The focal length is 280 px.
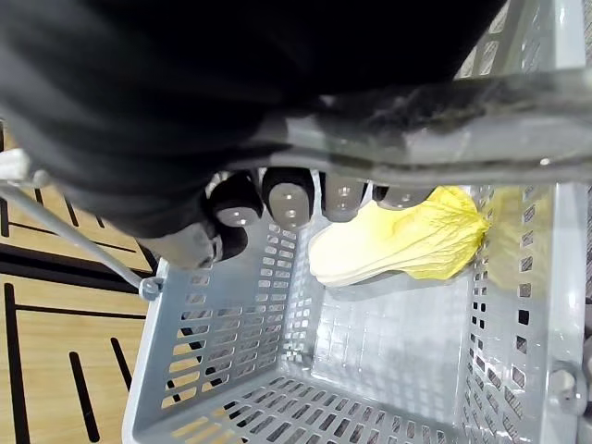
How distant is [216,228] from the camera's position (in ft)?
0.32

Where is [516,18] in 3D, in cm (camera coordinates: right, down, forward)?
(12.6, -11.8, 15.0)

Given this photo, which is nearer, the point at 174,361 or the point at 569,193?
the point at 569,193

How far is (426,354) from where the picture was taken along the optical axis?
29.7cm

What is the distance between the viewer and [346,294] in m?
0.35

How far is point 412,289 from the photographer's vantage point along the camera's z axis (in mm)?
311

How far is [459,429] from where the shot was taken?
0.26m

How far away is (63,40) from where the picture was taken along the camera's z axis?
0.128 ft

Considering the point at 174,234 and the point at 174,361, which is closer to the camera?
the point at 174,234

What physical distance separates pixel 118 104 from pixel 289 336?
0.37 metres

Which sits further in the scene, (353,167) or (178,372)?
(178,372)

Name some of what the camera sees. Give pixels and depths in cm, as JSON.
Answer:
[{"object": "grey basket", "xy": [231, 371], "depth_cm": 30.1}]

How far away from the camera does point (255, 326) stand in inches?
13.24

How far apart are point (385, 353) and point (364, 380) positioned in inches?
1.60

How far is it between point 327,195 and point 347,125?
0.03 meters

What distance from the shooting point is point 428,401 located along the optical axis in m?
0.29

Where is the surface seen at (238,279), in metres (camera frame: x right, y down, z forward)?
(-0.055, 0.051, 0.305)

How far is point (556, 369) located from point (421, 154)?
4.40 inches
